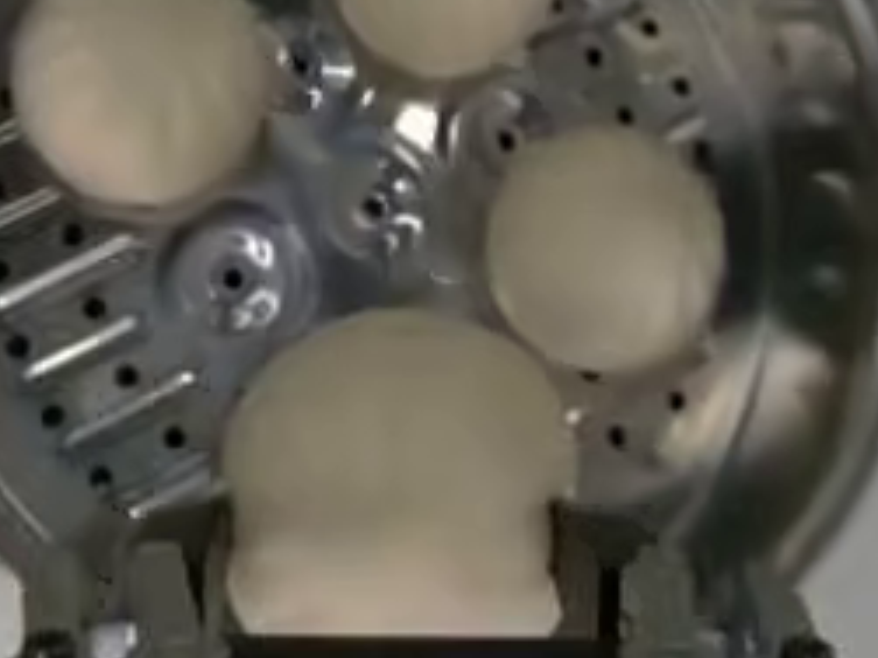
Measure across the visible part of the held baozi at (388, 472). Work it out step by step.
Actual size ≈ 7.2 cm
Edges: (225, 472), (571, 472)
Apparent size = 571 - 225 = 346 px
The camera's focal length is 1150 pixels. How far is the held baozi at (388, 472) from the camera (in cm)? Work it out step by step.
Distance from the camera = focal length × actual size / apparent size = 1150 × 7.2 / 346 = 23.9 cm
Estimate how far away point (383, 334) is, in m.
0.24
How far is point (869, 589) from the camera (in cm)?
53.1
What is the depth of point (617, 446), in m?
0.36
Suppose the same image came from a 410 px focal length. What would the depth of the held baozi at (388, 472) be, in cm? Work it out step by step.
Distance from the camera = focal length × actual size / apparent size = 410 × 7.2 / 346 = 8.5 cm
